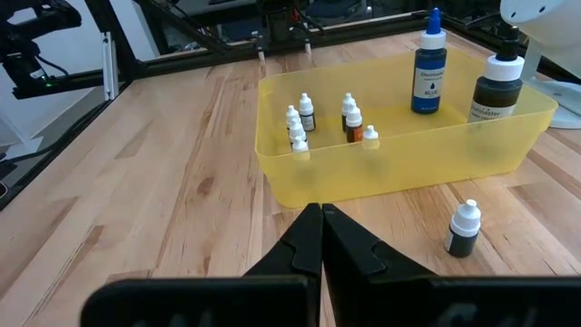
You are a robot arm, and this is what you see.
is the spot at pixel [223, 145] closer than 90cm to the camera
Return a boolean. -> True
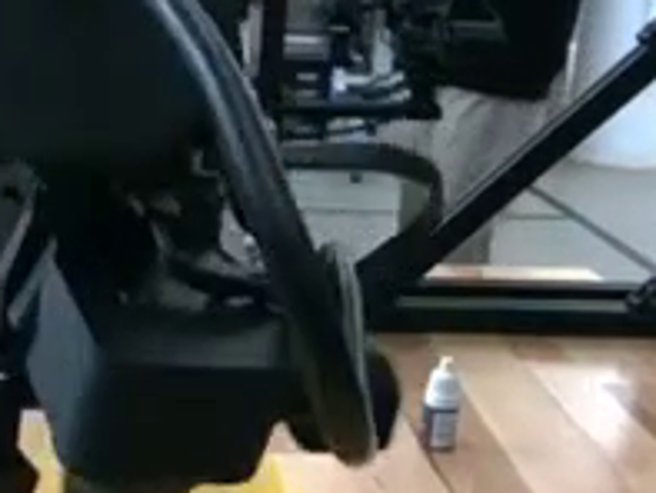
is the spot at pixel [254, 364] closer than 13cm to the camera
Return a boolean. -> False
